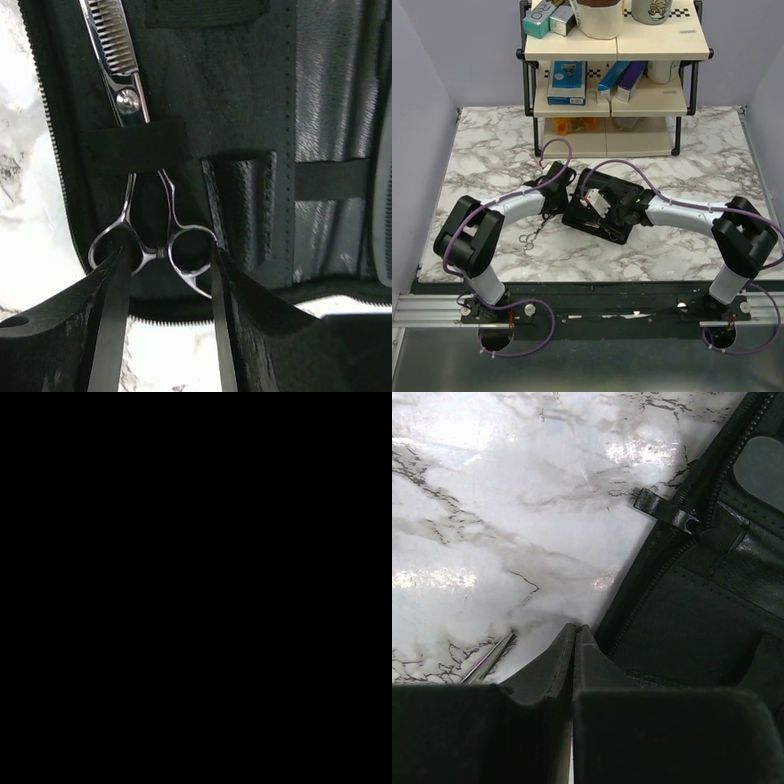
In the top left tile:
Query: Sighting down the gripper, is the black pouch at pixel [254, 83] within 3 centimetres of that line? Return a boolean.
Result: False
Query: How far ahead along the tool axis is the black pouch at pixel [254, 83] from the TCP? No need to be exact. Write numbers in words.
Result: Four centimetres.
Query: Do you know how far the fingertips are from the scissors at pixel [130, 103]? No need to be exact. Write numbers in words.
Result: Six centimetres.
